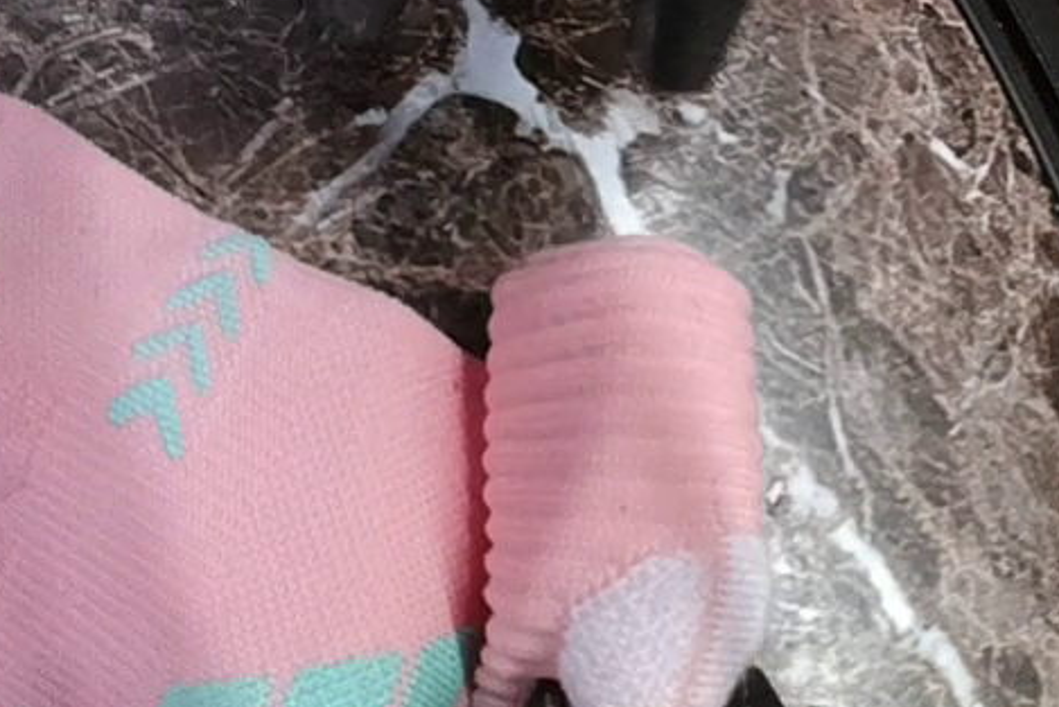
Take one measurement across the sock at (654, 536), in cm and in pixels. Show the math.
Actual size ≈ 3.2 cm
Edge pixels: (489, 529), (762, 541)
Apparent size = √((762 − 489)² + (541 − 529)²) = 273 px
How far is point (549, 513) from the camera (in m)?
0.085
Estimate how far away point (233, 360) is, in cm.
9.3
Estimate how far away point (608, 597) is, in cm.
7.8
